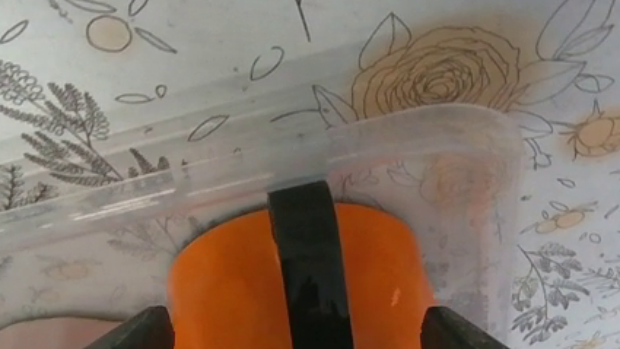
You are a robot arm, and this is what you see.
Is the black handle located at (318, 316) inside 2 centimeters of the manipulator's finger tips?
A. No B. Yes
B

